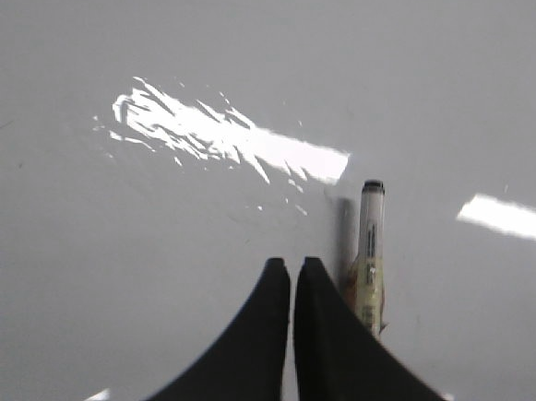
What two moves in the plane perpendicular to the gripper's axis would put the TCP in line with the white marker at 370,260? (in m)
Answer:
Go 0.050 m right and 0.088 m down.
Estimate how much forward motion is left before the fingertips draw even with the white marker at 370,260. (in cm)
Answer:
About 15.0 cm, forward only.
